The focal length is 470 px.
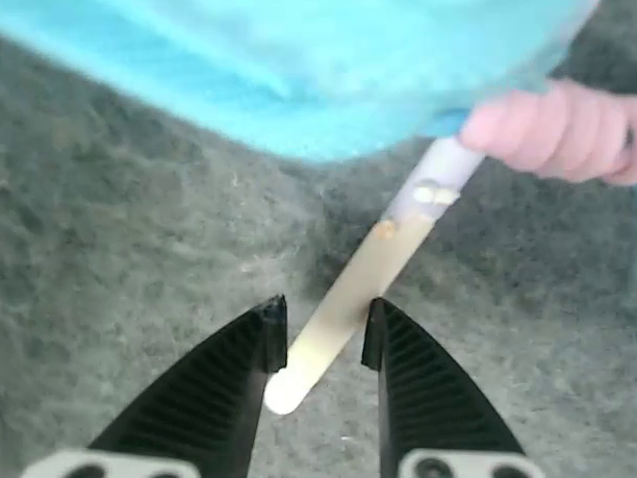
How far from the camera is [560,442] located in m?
0.145

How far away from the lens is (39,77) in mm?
115

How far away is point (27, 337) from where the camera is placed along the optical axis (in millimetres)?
141

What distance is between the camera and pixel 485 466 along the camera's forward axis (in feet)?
0.240

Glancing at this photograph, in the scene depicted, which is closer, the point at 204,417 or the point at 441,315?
the point at 204,417

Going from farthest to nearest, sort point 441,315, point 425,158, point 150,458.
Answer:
point 441,315, point 425,158, point 150,458

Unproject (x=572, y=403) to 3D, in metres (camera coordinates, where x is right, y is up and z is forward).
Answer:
(0.077, -0.050, 0.140)

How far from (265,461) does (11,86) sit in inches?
5.10

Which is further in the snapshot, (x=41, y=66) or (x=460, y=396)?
(x=41, y=66)

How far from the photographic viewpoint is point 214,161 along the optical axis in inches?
4.73

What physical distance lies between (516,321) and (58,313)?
13.2 cm

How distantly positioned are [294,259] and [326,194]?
0.068 feet

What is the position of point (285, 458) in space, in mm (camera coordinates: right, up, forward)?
(-11, -71, 153)

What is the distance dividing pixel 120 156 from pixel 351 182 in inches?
2.33

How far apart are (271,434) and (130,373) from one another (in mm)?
47

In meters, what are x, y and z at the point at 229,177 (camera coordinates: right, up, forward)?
(-0.023, 0.016, 0.121)

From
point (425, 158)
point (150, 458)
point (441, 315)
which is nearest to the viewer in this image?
point (150, 458)

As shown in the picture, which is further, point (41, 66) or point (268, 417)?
point (268, 417)

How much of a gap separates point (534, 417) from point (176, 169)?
0.127 meters

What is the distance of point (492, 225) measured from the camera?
0.405 ft

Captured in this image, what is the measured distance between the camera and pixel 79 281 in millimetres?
134

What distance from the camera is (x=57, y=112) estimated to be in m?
0.118

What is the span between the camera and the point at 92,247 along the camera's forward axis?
0.130 m
